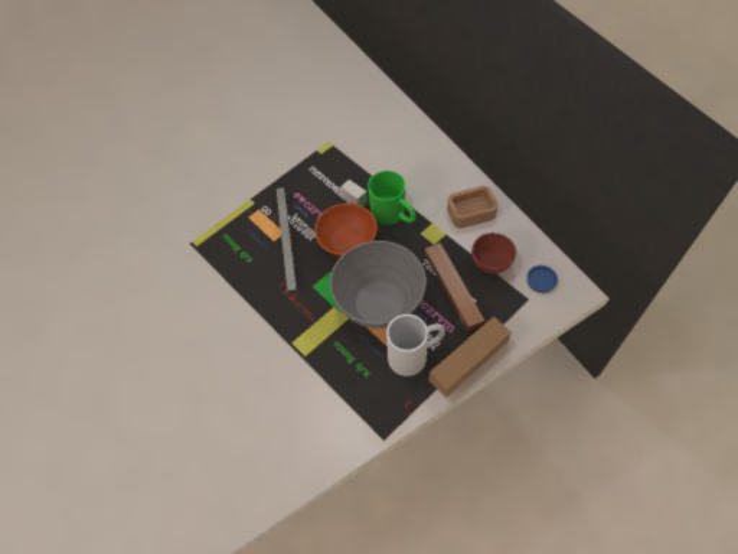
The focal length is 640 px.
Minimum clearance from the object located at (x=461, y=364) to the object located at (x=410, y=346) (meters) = 0.023 meters
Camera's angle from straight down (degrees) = 31 degrees
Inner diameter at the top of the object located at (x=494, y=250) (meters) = 0.078 meters
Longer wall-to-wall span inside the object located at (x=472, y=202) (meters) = 0.075 meters
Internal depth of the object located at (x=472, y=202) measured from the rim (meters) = 0.024 meters
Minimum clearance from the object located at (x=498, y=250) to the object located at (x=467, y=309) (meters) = 0.038 meters
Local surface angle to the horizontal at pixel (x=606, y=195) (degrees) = 90 degrees
